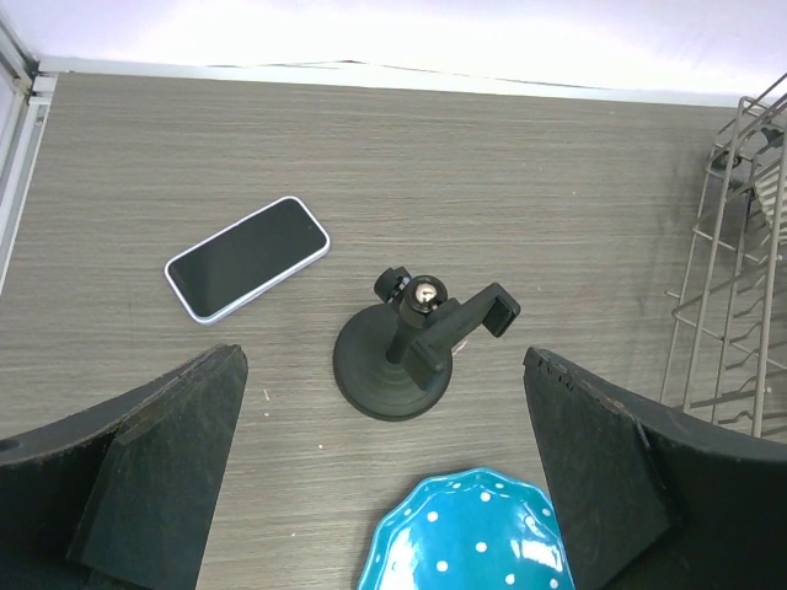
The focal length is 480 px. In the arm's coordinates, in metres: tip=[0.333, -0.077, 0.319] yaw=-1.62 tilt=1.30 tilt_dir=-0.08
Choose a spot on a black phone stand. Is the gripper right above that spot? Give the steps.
Black phone stand: at (412, 350)
Going straight down, the gripper lands at: (345, 458)
Offset right in the image: about 0.028 m
Offset up in the image: about 0.038 m
Image right, in the arm's axes = (cos(yaw), sin(yaw)) = (cos(-1.62), sin(-1.62)) = (-0.049, -0.999)
Image up, in the arm's axes = (-sin(yaw), cos(yaw)) = (0.999, -0.049)
Move = offset right * image right + offset up * image up = 0.028 * (-0.049, -0.999) + 0.038 * (0.999, -0.049) = (0.037, -0.030) m
Target = tip + move = (0.333, -0.077) + (0.037, -0.030) = (0.370, -0.107) m
Length of the move = sqrt(0.037^2 + (-0.030)^2) = 0.048 m
Lined up (within 0.02 m)? 0.048 >= 0.02, so no
